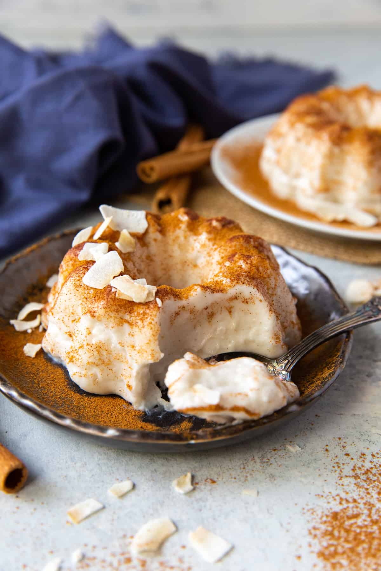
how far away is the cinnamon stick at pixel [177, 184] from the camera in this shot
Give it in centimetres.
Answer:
53.3
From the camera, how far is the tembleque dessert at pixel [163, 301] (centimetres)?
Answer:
34.1
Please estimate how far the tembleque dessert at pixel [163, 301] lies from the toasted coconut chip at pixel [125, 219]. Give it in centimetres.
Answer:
5.8
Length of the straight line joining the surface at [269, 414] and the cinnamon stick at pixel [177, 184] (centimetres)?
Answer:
24.1
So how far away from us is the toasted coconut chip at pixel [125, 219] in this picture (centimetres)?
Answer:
38.4
